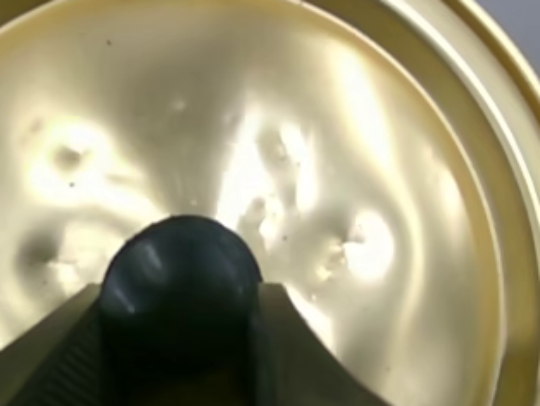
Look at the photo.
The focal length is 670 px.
Q: the depth at the spot at pixel column 176, row 147? Round it. Spell it out.
A: Fourteen centimetres
Q: What is the true 3D distance from the spot at pixel column 539, row 35 to the spot at pixel column 176, row 147? Round it. Spell it out.
A: Forty centimetres
Q: If you measured straight from the gold lid at column 159, row 94 to the spot at pixel column 90, row 223 with a ruler, what would you get? Round it. Spell it out.
A: Three centimetres
Q: Next: depth of the gold lid at column 159, row 94 minus depth of the spot at pixel column 188, row 356. Round it. Spell it out.
A: Three centimetres
Q: Kindly provide the distance between the spot at pixel column 188, row 356 and the spot at pixel column 147, row 80. Round it. Spell it out.
A: Six centimetres
Q: How much further from the lens than the spot at pixel column 147, row 80 is the spot at pixel column 539, row 35? Round it. Spell it out.
A: Thirty-three centimetres
Q: From where this photo was taken, how far away is the spot at pixel column 156, row 166? Round it. Spell it out.
A: Fourteen centimetres
